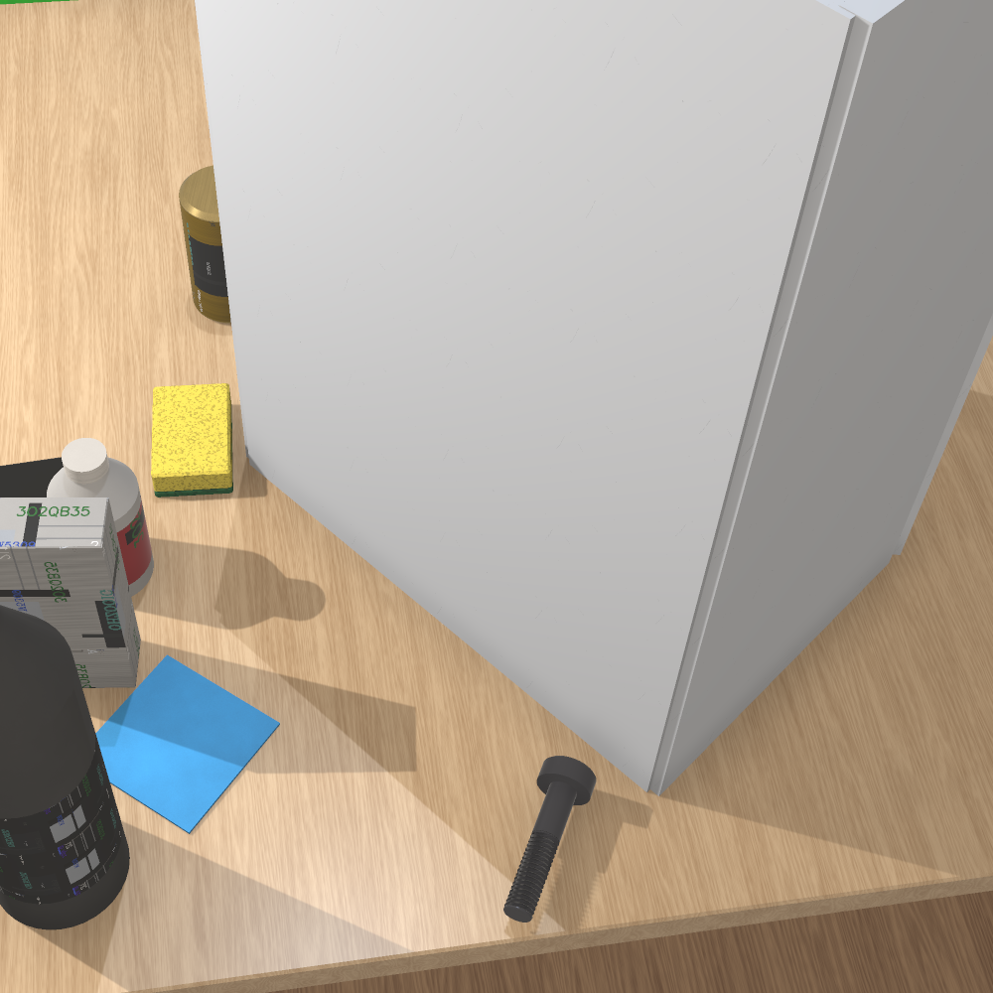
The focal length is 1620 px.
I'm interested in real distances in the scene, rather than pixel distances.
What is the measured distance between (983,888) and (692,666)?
11.65 inches

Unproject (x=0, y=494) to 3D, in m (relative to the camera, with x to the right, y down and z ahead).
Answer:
(-0.376, -0.002, 1.228)

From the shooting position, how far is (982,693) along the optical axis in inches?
46.17

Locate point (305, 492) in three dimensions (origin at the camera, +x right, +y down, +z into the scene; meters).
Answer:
(-0.144, -0.003, 1.224)

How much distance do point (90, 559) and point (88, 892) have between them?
0.207 m

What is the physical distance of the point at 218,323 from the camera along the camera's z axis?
135.9 centimetres

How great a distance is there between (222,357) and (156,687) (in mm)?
317

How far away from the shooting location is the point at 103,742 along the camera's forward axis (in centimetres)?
111.0

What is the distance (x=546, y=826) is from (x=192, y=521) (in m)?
0.371

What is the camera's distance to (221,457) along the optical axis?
1236 mm

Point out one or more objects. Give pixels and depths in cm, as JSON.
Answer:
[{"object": "box", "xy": [71, 581], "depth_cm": 103.5}, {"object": "tile", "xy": [181, 743], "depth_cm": 111.3}]

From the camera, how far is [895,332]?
34.75 inches

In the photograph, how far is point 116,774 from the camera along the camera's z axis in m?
1.096

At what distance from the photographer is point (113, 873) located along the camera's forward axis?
40.35 inches

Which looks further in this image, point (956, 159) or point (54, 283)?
point (54, 283)

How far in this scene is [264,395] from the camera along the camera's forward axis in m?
1.176

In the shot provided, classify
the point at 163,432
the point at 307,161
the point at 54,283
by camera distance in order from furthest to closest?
the point at 54,283 → the point at 163,432 → the point at 307,161

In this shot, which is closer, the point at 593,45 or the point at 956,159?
the point at 593,45
